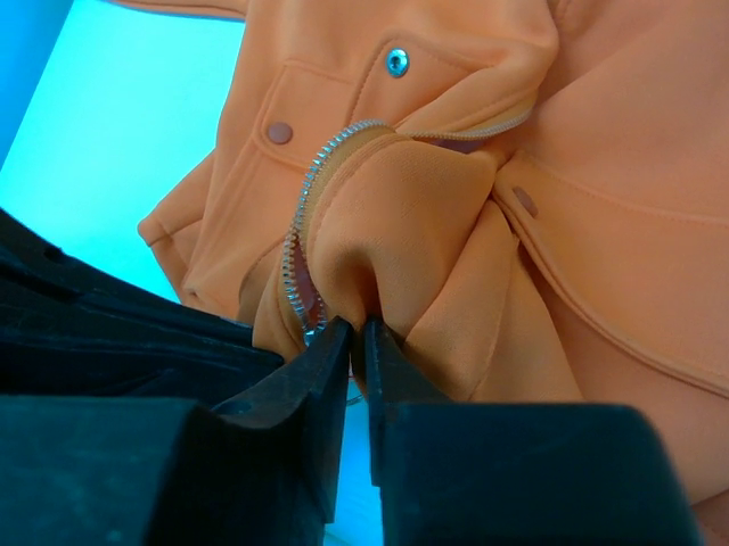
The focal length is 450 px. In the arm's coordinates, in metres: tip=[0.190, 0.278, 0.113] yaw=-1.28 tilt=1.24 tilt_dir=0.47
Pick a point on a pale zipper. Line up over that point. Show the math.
Pale zipper: pixel (312, 321)
Where the gripper would land: (357, 326)
Offset right in the picture ≈ -0.014 m
Offset up in the picture ≈ 0.002 m
Picture right, in the arm's axes = (cos(yaw), sin(yaw)) = (cos(-1.28), sin(-1.28)) = (0.287, -0.958)
Picture up, in the arm's axes = (-sin(yaw), cos(yaw)) = (0.958, 0.287)
Move = offset right · picture right + offset up · picture up = -0.014 · (0.287, -0.958) + 0.002 · (0.958, 0.287) = (-0.002, 0.014) m
Goal = tip + move = (0.190, 0.278) + (-0.002, 0.014) = (0.188, 0.292) m
Distance to move = √((-0.002)² + 0.014²) = 0.014 m
Lined up before moving (within 0.02 m)? 0.014 < 0.02, so yes
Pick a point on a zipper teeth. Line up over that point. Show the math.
Zipper teeth: pixel (292, 241)
Where the gripper would land: (357, 326)
Offset right in the picture ≈ -0.014 m
Offset up in the picture ≈ 0.026 m
Picture right, in the arm's axes = (cos(yaw), sin(yaw)) = (cos(-1.28), sin(-1.28)) = (0.287, -0.958)
Picture up, in the arm's axes = (-sin(yaw), cos(yaw)) = (0.958, 0.287)
Move = offset right · picture right + offset up · picture up = -0.014 · (0.287, -0.958) + 0.026 · (0.958, 0.287) = (0.021, 0.021) m
Goal = tip + move = (0.190, 0.278) + (0.021, 0.021) = (0.211, 0.299) m
Distance to move = √(0.021² + 0.021²) = 0.030 m
Lined up before moving (within 0.02 m)? 0.030 ≥ 0.02, so no
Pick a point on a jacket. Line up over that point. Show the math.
Jacket: pixel (542, 264)
Where the gripper would land: (357, 326)
Offset right in the picture ≈ 0.054 m
Offset up in the picture ≈ 0.030 m
Picture right, in the arm's axes = (cos(yaw), sin(yaw)) = (cos(-1.28), sin(-1.28)) = (0.287, -0.958)
Picture up, in the arm's axes = (-sin(yaw), cos(yaw)) = (0.958, 0.287)
Move = offset right · picture right + offset up · picture up = 0.054 · (0.287, -0.958) + 0.030 · (0.958, 0.287) = (0.044, -0.043) m
Goal = tip + move = (0.190, 0.278) + (0.044, -0.043) = (0.234, 0.235) m
Distance to move = √(0.044² + (-0.043)²) = 0.062 m
Lined up before moving (within 0.02 m)? 0.062 ≥ 0.02, so no
